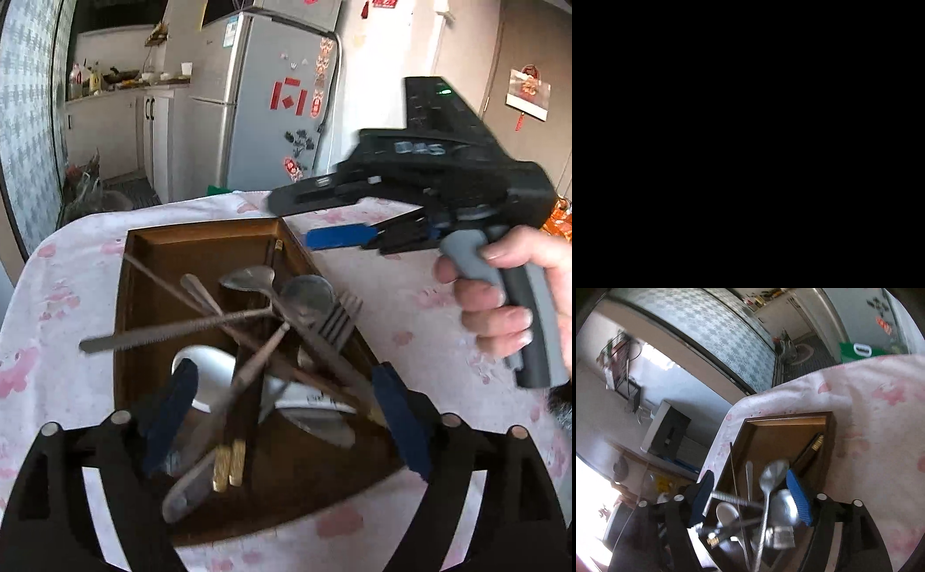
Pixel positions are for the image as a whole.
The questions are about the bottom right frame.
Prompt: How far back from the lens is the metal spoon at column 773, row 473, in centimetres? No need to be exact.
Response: That's 17 centimetres.

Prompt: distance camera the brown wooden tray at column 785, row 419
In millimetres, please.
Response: Maybe 207 millimetres.

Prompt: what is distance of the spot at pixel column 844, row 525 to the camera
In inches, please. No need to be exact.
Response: Roughly 2 inches.

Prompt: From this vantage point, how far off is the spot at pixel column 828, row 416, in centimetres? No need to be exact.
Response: Somewhere near 15 centimetres.

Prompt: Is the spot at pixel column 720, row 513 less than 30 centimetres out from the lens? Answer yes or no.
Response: yes

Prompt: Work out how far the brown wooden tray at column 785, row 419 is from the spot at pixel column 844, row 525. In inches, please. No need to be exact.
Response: That's roughly 7 inches.

